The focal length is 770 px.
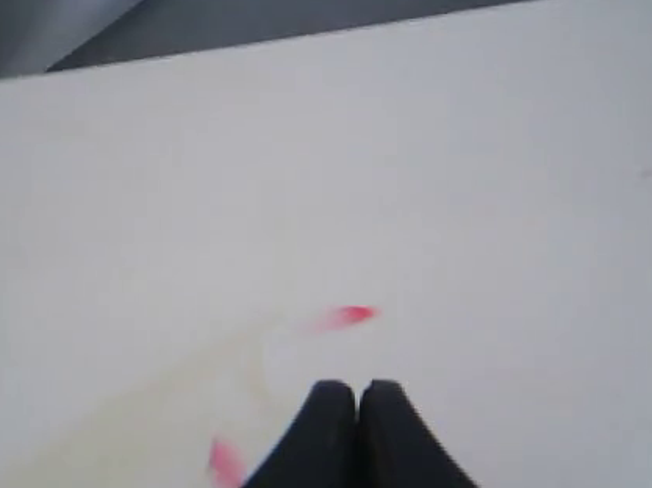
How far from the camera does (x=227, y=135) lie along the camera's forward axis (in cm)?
55.0

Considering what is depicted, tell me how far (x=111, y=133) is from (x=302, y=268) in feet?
0.79

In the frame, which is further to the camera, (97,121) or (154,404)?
(97,121)

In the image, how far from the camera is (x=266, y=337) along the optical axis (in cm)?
40.2

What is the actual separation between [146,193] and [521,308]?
275 millimetres

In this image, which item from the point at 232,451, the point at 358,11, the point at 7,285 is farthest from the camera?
the point at 358,11

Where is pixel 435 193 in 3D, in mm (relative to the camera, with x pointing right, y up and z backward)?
(64, 30, -446)

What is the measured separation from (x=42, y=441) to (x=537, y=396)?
0.24m

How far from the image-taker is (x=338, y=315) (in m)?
0.40

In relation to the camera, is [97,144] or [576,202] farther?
[97,144]

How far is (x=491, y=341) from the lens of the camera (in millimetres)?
359

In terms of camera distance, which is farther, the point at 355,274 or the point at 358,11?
the point at 358,11

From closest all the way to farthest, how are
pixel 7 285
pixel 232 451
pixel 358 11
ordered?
1. pixel 232 451
2. pixel 7 285
3. pixel 358 11

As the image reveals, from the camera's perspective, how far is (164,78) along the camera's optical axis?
25.02 inches

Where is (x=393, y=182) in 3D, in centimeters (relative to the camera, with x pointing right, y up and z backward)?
(4.1, 3.7, -46.4)

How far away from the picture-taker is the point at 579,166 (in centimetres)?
42.9

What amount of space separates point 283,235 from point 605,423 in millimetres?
214

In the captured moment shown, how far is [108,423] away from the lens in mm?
387

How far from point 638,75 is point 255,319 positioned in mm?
277

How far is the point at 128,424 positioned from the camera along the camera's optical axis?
15.08 inches

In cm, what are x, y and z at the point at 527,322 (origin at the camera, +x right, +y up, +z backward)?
(9.5, -3.7, -36.1)

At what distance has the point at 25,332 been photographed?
0.46 m

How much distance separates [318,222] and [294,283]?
0.158 feet
